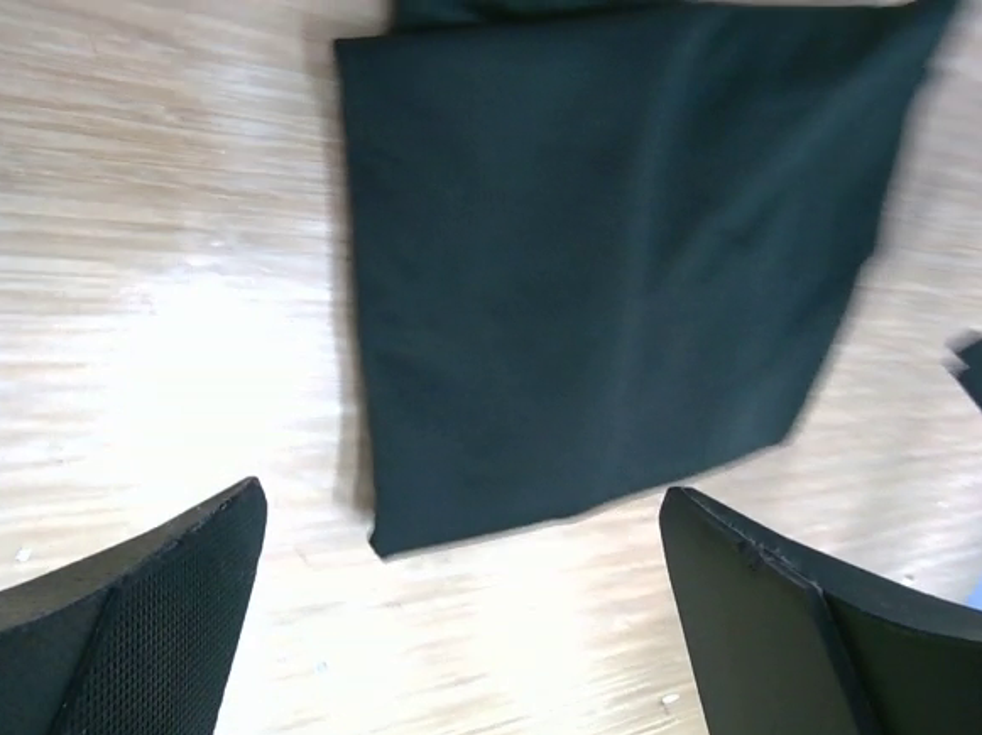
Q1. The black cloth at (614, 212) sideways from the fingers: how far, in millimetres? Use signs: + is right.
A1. 54

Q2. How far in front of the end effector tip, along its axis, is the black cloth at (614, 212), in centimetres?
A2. 13.4

